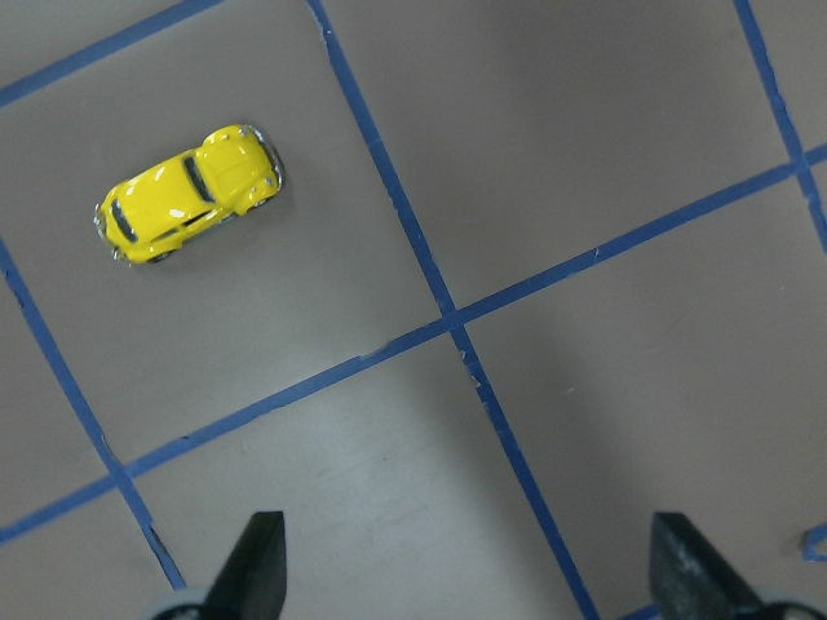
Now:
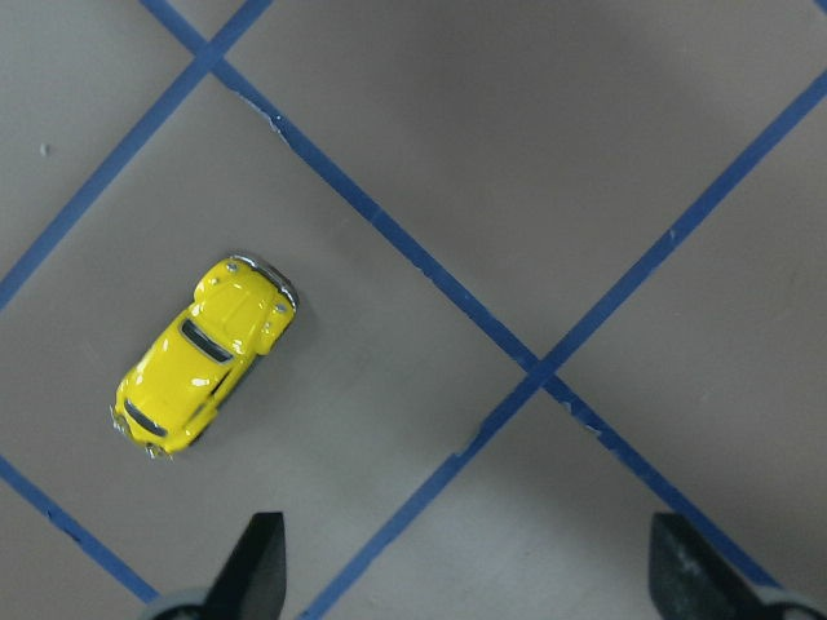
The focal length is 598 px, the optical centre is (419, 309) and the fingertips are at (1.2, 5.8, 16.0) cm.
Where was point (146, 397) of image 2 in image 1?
[130, 206]
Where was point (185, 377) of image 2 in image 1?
[167, 205]
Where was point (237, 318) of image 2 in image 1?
[230, 173]
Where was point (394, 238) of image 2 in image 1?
[380, 168]
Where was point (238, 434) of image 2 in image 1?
[190, 271]
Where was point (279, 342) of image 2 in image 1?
[255, 210]
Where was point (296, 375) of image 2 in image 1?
[258, 242]
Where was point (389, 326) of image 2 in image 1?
[348, 233]
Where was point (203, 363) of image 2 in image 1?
[188, 197]
